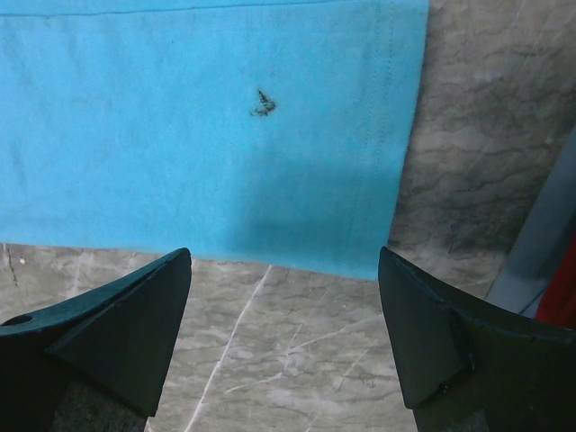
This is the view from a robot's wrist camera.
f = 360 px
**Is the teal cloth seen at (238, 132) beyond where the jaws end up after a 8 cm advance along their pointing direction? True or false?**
False.

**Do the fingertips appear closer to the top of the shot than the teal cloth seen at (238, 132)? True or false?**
False.

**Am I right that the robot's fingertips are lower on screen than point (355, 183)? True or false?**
True.

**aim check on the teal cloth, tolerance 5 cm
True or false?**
True.

